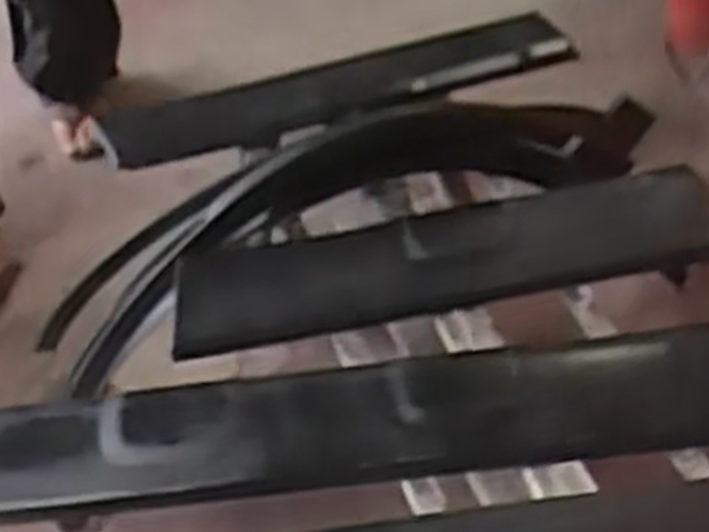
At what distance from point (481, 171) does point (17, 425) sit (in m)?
0.56

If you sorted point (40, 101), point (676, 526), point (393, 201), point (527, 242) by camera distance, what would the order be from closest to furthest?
1. point (676, 526)
2. point (527, 242)
3. point (393, 201)
4. point (40, 101)

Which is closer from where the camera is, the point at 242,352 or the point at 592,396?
the point at 592,396

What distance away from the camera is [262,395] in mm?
1199

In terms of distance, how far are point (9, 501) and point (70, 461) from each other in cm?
6.4

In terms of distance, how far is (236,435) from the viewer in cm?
115.8

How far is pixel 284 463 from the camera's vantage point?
1.15 metres

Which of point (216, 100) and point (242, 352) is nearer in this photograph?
point (242, 352)

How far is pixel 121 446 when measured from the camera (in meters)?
1.18

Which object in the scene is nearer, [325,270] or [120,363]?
[325,270]

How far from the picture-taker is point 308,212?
1399 millimetres

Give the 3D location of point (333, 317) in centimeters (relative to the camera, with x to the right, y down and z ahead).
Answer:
(-2.1, 5.3, 129.0)

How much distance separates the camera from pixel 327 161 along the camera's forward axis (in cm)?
136.8

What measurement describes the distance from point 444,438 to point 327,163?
1.214 ft

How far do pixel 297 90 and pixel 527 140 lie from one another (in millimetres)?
272

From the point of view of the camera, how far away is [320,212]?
4.582 ft

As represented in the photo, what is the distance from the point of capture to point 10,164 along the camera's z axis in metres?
2.20

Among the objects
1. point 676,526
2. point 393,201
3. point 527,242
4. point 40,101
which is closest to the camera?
point 676,526

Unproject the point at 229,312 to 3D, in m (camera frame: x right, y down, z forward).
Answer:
(-0.127, 0.047, 1.288)

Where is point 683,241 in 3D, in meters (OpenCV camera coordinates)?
(0.333, -0.025, 1.250)

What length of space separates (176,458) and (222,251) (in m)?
0.28

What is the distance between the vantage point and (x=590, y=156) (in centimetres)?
146.9

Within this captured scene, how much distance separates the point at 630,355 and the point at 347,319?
0.29 meters
